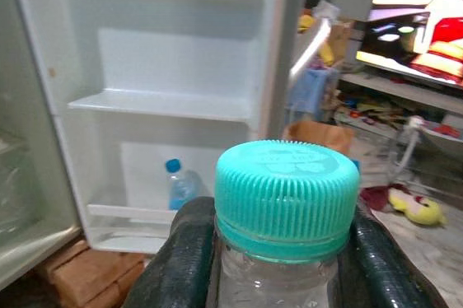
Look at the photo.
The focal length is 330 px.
* **breadth of the green cap seen at <286, 193>:** 3.0 cm
* **larger camera distance the green cap seen at <286, 193> or the blue cap seen at <174, 164>:** the blue cap
